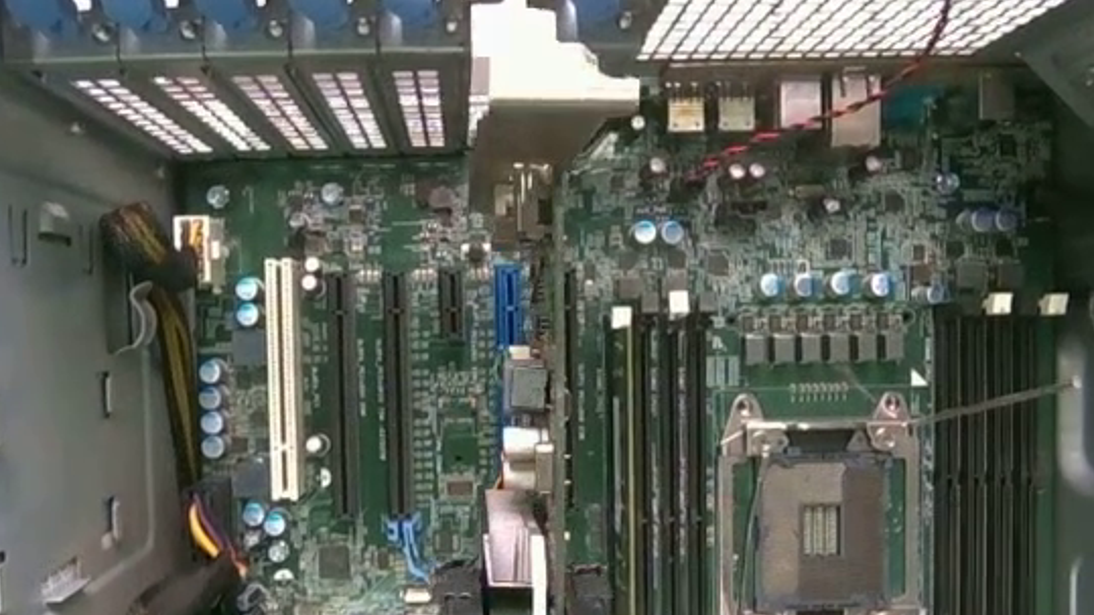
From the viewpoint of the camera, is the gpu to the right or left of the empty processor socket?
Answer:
left
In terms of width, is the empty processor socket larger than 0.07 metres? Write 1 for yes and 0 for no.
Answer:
0
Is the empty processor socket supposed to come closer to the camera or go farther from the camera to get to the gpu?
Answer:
closer
